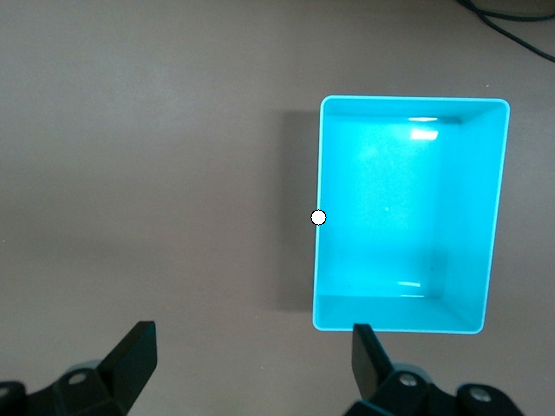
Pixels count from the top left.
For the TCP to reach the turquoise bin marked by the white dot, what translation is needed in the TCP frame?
right 2.6 inches; up 0.5 inches; forward 11.7 inches
